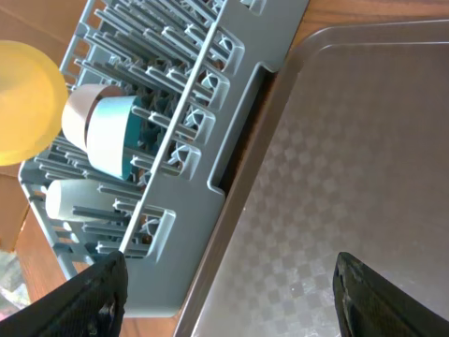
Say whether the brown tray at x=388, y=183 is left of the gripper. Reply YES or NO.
NO
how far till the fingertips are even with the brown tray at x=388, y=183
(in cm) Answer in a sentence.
The brown tray at x=388, y=183 lies ahead of the gripper tips, along the gripper axis, by 14.3 centimetres.
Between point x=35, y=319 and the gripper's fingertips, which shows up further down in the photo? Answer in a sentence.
In the photo, point x=35, y=319 appears further down.
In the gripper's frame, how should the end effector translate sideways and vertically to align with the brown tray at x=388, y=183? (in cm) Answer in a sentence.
The sideways and vertical offset from the gripper's axis to the brown tray at x=388, y=183 is 12.8 centimetres right and 4.0 centimetres down.
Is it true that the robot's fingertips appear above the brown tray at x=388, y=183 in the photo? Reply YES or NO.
NO.
